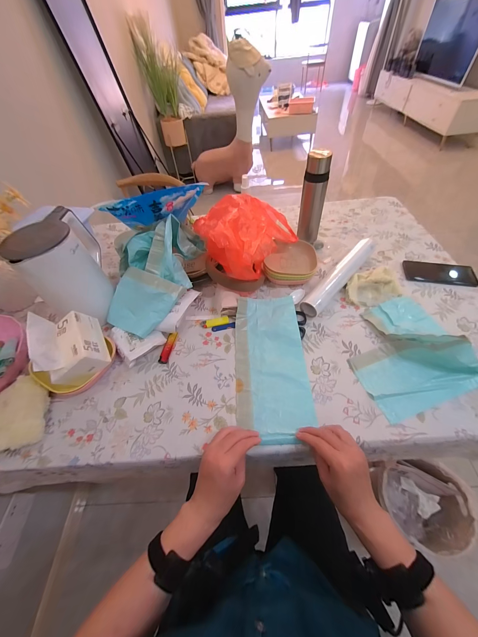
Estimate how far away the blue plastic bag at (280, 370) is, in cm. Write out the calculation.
Opposite edges: (273, 298), (279, 445)
Real size ≈ 31.2 cm
Apparent size = √((279 - 273)² + (445 - 298)²) = 147 px
Focal length ≈ 240 px
Distance from the camera = focal length × real size / apparent size = 240 × 31.2 / 147 = 50.9 cm
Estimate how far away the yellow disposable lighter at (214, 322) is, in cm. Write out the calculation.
Opposite edges: (203, 325), (229, 319)
Real size ≈ 6.4 cm
Apparent size = √((229 - 203)² + (325 - 319)²) = 27 px
Distance from the camera = focal length × real size / apparent size = 240 × 6.4 / 27 = 56.9 cm
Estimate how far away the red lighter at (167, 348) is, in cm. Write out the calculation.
Opposite edges: (174, 332), (161, 364)
Real size ≈ 7.8 cm
Apparent size = √((174 - 161)² + (364 - 332)²) = 35 px
Distance from the camera = focal length × real size / apparent size = 240 × 7.8 / 35 = 53.5 cm
